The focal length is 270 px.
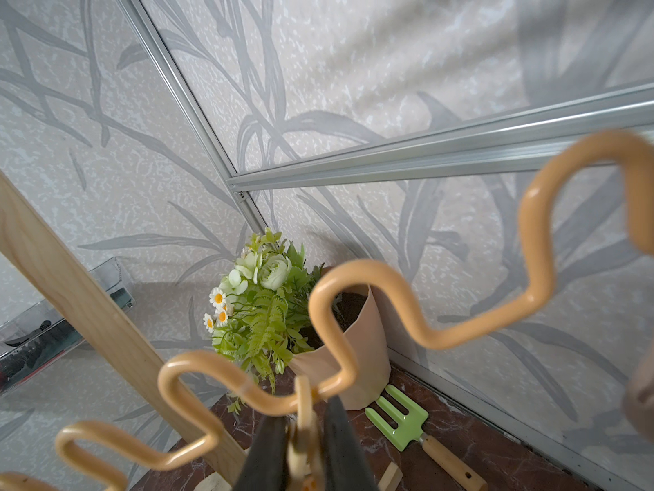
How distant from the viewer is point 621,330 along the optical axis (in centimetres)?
25.9

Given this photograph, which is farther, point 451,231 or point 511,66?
point 451,231

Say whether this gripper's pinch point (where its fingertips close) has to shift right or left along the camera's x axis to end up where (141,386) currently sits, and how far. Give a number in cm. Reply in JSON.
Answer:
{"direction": "left", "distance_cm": 12.3}

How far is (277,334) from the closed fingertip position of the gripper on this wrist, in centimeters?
28.0

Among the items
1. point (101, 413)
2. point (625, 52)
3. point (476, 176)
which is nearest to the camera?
point (625, 52)

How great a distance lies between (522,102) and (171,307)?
2.285 ft

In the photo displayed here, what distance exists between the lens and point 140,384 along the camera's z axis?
7.15 inches

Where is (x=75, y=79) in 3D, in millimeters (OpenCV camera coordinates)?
(-471, -288, 474)

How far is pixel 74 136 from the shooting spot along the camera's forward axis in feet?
1.58

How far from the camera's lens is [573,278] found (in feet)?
0.85

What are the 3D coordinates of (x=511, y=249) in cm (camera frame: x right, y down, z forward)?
(17.6, 0.4, 28.4)

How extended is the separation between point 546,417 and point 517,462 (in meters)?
0.07

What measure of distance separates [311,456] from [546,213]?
8.5 cm

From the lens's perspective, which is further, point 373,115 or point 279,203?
point 279,203

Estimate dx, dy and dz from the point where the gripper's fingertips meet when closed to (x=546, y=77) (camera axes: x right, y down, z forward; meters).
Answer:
(0.150, -0.153, 0.100)

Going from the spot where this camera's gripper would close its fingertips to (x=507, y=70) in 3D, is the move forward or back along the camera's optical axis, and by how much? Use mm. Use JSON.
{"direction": "forward", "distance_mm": 111}

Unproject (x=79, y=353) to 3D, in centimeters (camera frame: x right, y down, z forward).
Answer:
(-51.5, 21.0, 52.7)

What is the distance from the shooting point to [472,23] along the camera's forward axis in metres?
0.20

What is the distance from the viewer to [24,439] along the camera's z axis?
0.49m

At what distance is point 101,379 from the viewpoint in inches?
21.87

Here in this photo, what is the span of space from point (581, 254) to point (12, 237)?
0.41m

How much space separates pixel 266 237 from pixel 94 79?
17.65 inches

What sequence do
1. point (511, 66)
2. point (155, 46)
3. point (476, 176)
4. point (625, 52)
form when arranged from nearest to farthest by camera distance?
point (625, 52) → point (511, 66) → point (476, 176) → point (155, 46)

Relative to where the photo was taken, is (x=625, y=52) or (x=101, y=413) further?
(x=101, y=413)

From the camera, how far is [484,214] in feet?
0.92

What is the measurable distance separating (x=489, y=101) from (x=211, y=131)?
1.835 ft

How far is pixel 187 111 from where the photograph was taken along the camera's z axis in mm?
575
